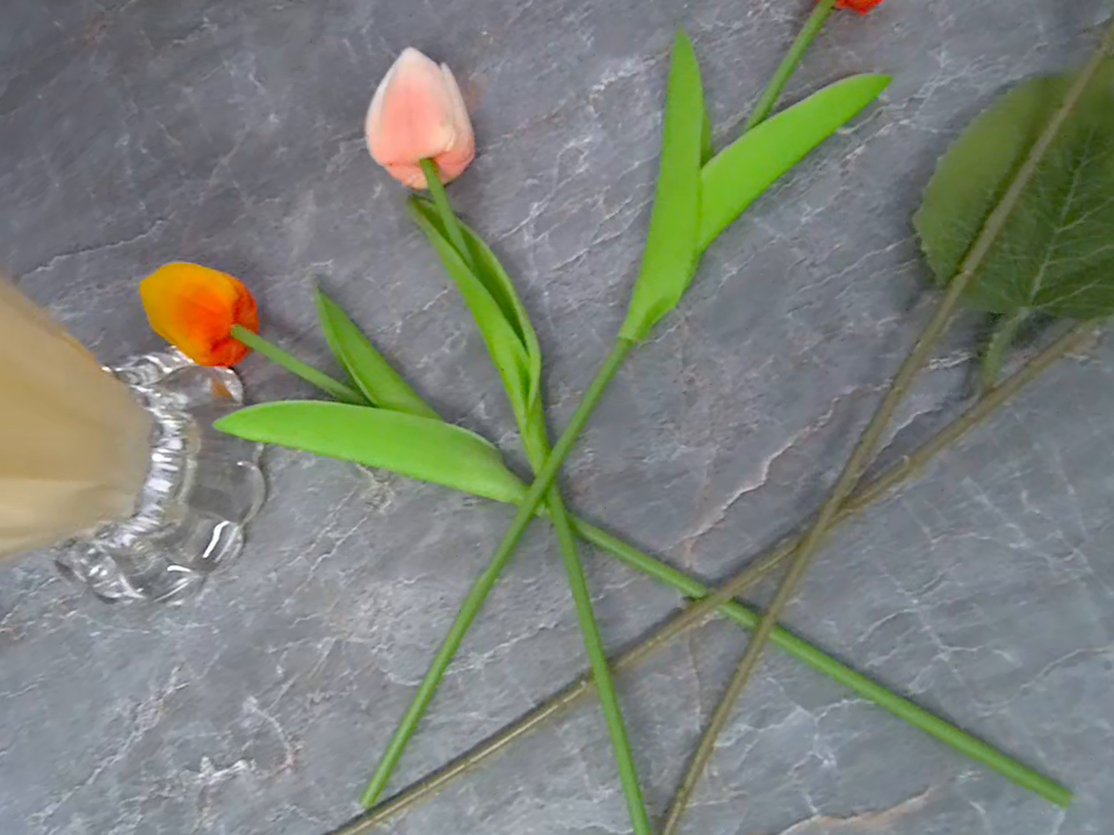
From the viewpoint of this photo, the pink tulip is 27 centimetres away.
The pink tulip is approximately 4 centimetres in width.
